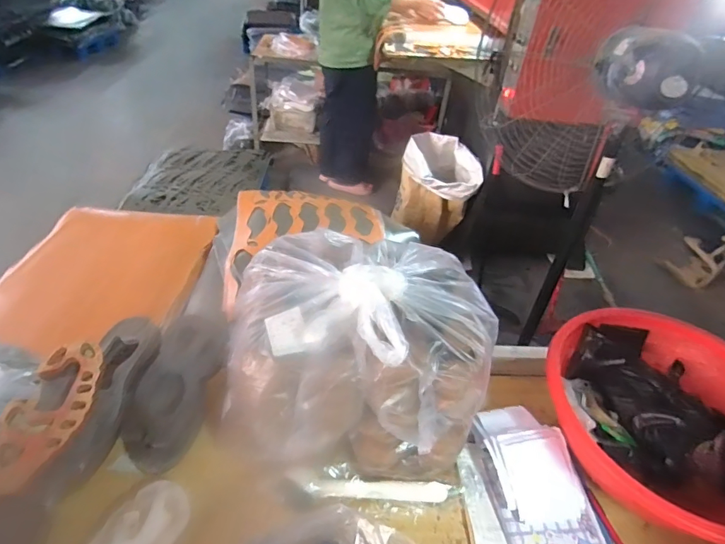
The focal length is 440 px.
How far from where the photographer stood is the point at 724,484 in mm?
717

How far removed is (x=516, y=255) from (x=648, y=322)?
4.775 ft

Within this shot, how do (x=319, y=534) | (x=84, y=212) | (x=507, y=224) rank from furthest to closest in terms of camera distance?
(x=507, y=224) > (x=84, y=212) > (x=319, y=534)

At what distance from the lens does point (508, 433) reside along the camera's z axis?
73.9cm

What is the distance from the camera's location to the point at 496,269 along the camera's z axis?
7.834 ft

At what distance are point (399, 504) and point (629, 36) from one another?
1.02 m

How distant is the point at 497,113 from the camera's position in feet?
6.23

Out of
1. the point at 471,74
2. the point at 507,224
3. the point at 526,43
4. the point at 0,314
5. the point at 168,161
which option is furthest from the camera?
the point at 168,161

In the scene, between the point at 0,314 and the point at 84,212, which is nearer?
the point at 0,314

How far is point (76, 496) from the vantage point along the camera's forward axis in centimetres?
62.3

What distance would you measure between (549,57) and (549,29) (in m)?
0.08

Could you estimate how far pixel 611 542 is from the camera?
662mm

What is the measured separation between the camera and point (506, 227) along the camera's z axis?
7.577 ft

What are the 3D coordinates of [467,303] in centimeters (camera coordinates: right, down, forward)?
(16.5, 4.9, 68.4)

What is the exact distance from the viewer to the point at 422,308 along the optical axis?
648 millimetres

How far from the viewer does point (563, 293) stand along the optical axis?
2.58m

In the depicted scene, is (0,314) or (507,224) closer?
(0,314)

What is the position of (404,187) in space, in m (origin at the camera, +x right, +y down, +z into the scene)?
(0.223, -0.446, 2.294)

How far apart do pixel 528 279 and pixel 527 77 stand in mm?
1077

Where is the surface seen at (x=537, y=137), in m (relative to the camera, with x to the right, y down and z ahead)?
(0.456, -0.348, 1.133)

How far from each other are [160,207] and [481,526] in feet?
6.92

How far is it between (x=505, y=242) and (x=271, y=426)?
198.3cm

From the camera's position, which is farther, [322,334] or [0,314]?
[0,314]
